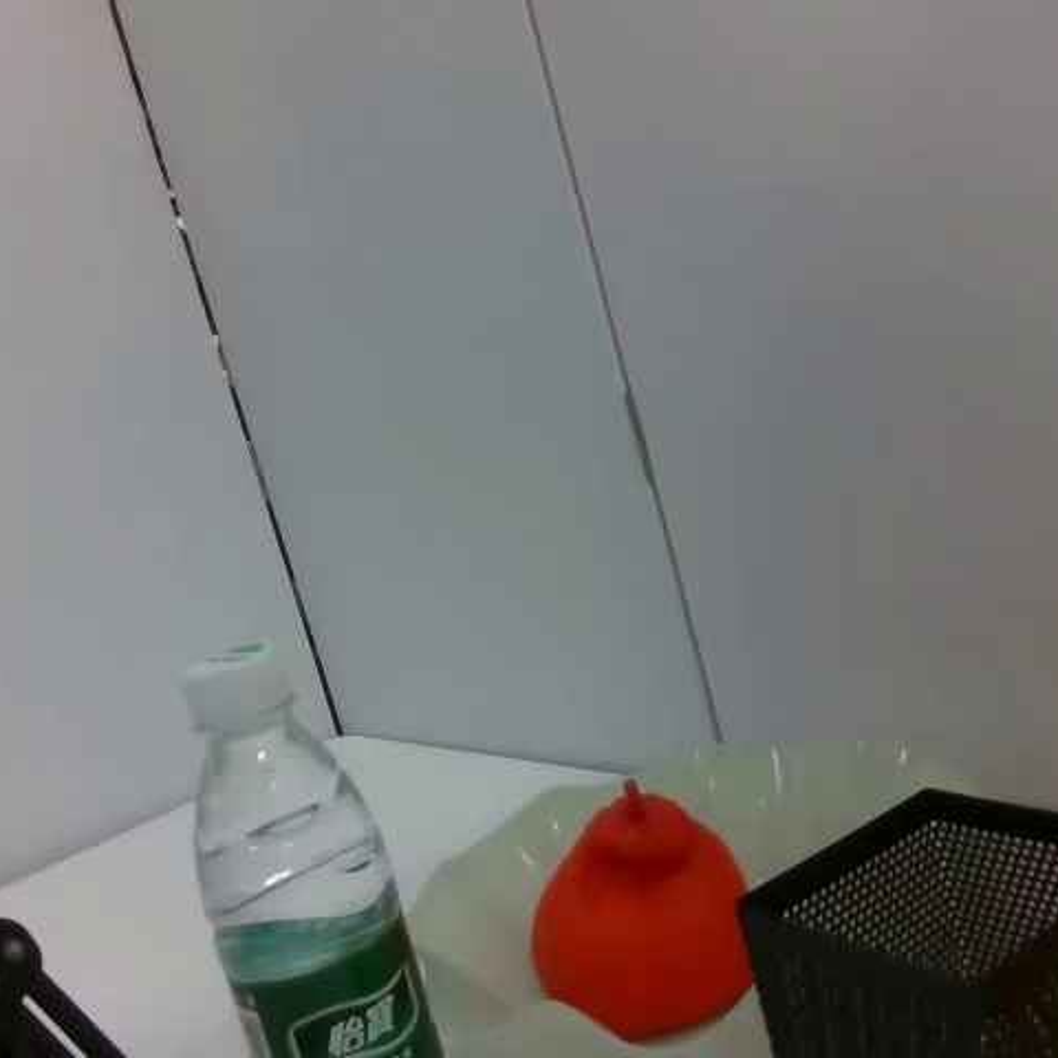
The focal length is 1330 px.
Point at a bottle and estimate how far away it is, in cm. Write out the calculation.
Location: (298, 893)
Opposite edges: (201, 890), (382, 840)
Span in the image = sqrt((382 - 201)**2 + (890 - 840)**2) = 188 px
True span ~ 5.8 cm
Depth = focal length * true span / span in the image = 1330 * 5.8 / 188 = 41.0 cm
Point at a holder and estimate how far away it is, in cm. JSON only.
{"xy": [935, 935], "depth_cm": 35.3}
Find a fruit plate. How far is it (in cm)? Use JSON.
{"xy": [779, 805], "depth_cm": 56.0}
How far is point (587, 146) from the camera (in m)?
0.63
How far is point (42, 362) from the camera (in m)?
0.88
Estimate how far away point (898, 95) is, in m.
0.50
